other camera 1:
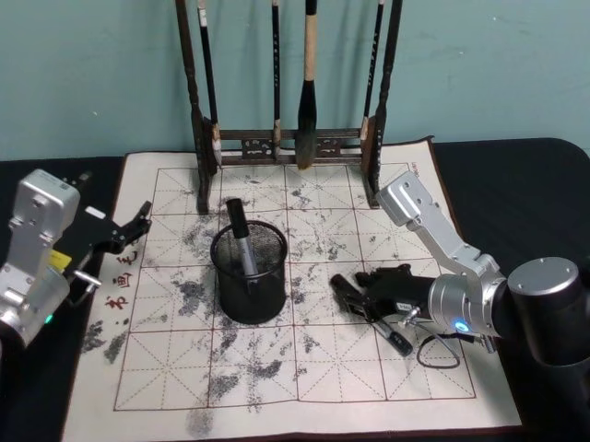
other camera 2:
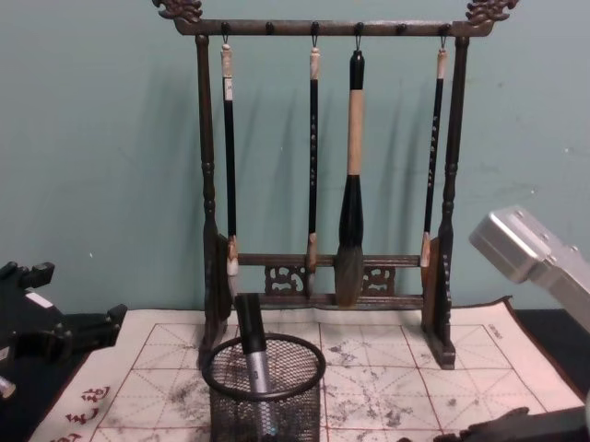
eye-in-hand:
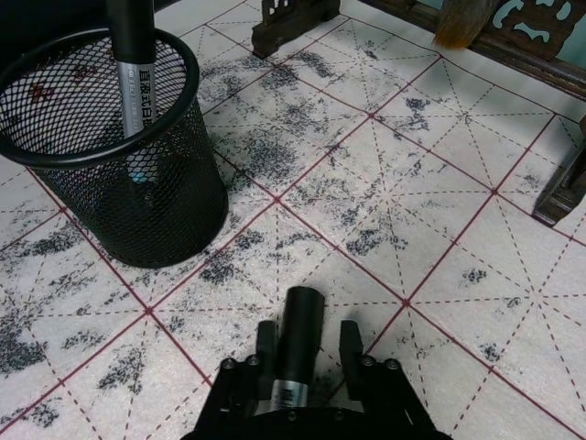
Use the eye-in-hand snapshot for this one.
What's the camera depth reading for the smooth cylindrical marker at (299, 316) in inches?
Roughly 6.8 inches
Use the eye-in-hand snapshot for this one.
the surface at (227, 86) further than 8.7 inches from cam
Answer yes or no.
Yes
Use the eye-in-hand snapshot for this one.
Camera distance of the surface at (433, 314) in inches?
Roughly 7.6 inches
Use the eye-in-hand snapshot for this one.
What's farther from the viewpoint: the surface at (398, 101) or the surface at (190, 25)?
The surface at (190, 25)
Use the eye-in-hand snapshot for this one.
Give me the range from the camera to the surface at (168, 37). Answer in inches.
Roughly 6.6 inches
